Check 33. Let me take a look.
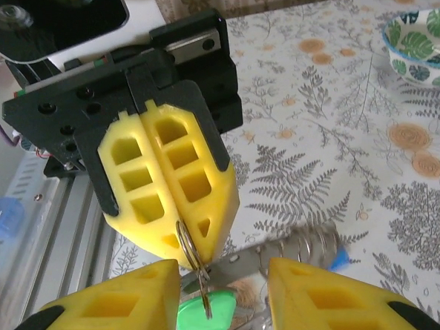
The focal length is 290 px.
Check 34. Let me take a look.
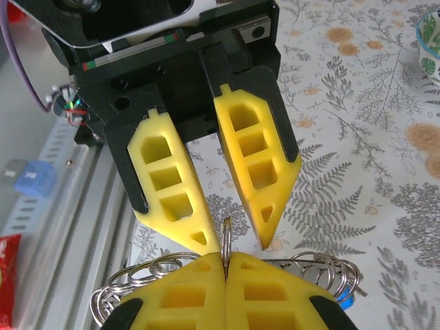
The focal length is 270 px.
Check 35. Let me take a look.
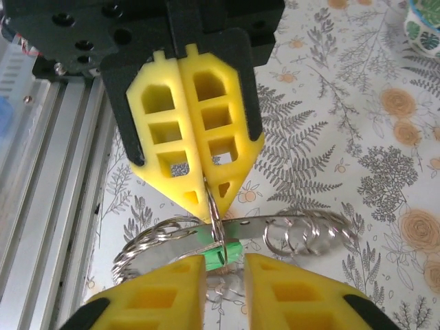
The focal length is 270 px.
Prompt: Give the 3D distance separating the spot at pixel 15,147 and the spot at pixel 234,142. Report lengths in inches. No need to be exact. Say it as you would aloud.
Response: eleven inches

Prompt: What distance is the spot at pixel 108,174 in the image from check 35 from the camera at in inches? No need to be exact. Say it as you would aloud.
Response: eleven inches

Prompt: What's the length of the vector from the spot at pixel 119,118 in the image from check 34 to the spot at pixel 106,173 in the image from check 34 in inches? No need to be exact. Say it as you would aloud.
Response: ten inches

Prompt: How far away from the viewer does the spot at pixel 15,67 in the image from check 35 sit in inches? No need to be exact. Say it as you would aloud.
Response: thirteen inches

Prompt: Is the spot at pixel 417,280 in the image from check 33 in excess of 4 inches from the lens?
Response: yes

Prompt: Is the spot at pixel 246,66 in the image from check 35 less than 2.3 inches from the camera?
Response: no

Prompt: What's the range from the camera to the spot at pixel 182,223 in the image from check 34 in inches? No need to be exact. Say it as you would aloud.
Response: four inches

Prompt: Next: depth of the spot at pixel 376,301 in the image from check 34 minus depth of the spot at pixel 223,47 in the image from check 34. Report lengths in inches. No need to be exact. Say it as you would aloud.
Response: four inches

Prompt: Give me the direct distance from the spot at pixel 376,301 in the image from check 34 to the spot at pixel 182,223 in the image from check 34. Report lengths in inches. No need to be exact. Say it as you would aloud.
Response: eight inches

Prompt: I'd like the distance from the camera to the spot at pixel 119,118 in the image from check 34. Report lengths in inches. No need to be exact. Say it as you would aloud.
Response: four inches

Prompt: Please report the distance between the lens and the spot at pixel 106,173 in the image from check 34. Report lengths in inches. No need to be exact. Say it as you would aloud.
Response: thirteen inches

